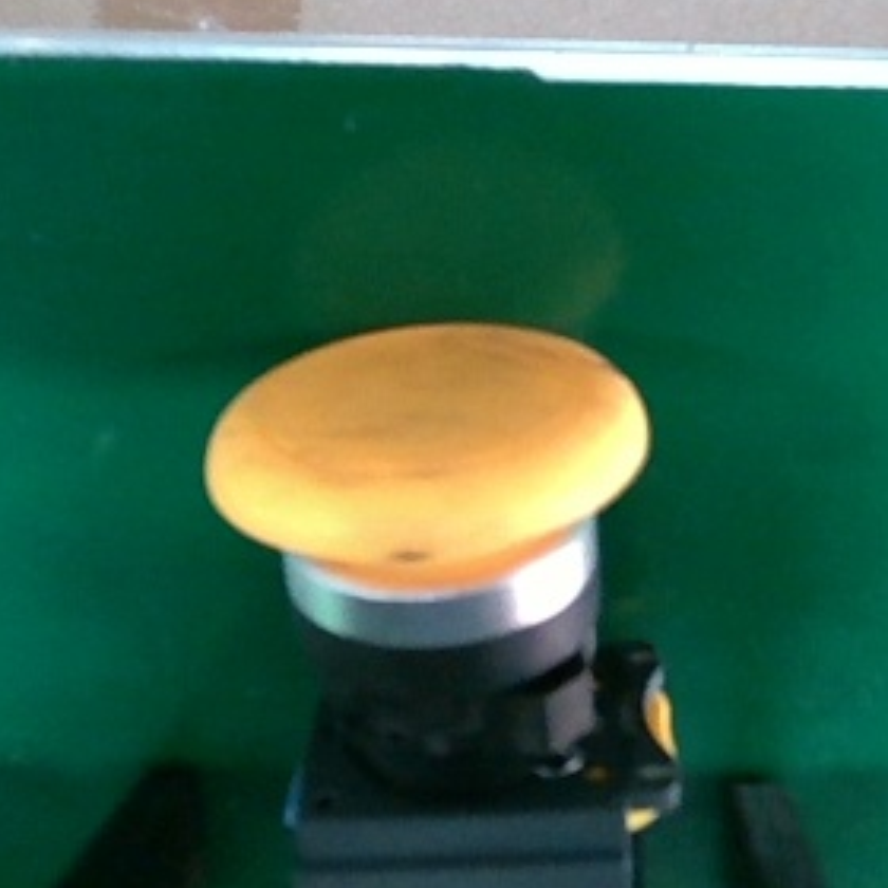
**What's the z-distance of the yellow button from the camera? In inches, please. Roughly is fine. Answer in JSON.**
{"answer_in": 4}

